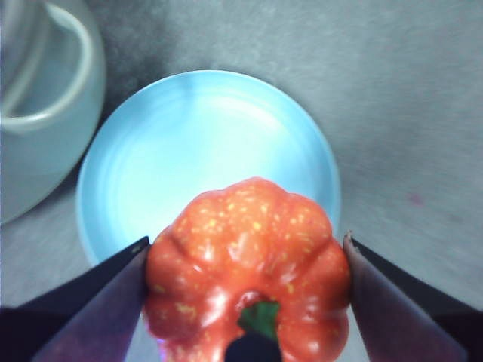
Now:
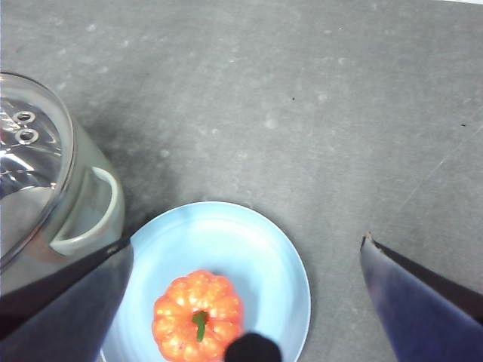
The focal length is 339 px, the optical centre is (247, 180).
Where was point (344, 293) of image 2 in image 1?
[374, 201]
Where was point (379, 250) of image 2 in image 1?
on the gripper
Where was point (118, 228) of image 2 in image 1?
[100, 96]
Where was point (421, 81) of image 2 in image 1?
out of view
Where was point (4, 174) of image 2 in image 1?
out of view
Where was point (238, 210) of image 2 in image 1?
[260, 88]
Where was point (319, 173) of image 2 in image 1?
[369, 46]
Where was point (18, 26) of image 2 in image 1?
out of view
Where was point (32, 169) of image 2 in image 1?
out of view
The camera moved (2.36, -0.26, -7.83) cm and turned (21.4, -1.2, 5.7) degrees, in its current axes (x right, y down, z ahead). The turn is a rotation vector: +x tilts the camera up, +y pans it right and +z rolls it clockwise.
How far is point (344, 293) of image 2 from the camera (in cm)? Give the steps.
Same point in image 1: (374, 201)
Lens distortion: small
Without the rotation = (374, 201) rotated by (-21.4, 1.2, -5.7) degrees = (403, 323)
Disparity in x = 403 - 344 = 59 px
Pixels from centre = 403 - 247 = 156 px
Depth = (focal length · move right - pixels from centre · move ahead) / disparity = (339 · 2.36 - 156 · (-7.83)) / 59 = (800.04 - (-1221.48)) / 59 = 2021.52 / 59 = 34.3 cm
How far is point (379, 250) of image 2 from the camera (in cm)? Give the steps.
Same point in image 1: it moves with the camera, so can't triangulate
Depth ≈ 11.6 cm
